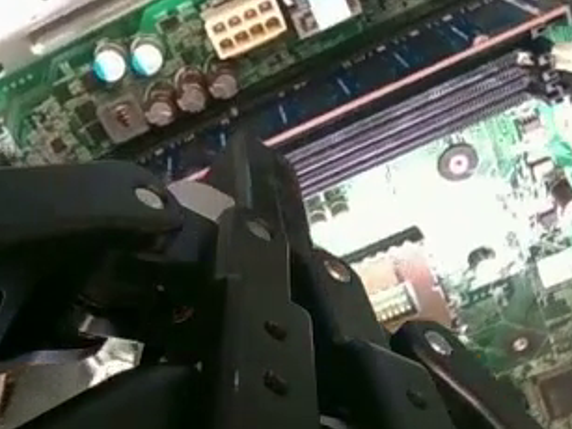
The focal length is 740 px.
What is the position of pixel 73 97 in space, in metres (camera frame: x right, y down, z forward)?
(-0.058, -0.032, 0.195)

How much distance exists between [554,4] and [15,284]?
135 millimetres

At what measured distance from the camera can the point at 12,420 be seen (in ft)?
0.739

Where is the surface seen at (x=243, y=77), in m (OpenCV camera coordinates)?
(-0.011, -0.036, 0.194)

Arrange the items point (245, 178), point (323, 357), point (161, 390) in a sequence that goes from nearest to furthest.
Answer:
point (161, 390), point (323, 357), point (245, 178)

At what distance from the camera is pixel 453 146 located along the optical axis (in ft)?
0.715

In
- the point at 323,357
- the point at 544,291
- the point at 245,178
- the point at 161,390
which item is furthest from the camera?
the point at 544,291

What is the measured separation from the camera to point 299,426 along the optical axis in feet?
0.254

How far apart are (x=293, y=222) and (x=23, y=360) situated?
0.184 ft

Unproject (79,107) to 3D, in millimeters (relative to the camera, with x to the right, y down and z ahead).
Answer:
(-56, -29, 196)

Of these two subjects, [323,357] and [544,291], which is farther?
[544,291]

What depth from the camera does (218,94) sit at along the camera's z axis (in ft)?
0.613

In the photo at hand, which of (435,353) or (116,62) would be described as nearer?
(435,353)

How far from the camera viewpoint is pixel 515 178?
0.227 metres

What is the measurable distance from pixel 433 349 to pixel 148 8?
0.387 ft

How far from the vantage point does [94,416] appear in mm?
75

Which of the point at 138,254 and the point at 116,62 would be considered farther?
the point at 116,62

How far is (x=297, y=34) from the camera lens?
193 mm

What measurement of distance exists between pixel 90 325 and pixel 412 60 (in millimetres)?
106

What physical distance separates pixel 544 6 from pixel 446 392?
0.102 m

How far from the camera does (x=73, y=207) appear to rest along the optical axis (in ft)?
0.325

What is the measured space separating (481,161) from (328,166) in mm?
47

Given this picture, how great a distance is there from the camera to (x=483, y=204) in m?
0.230
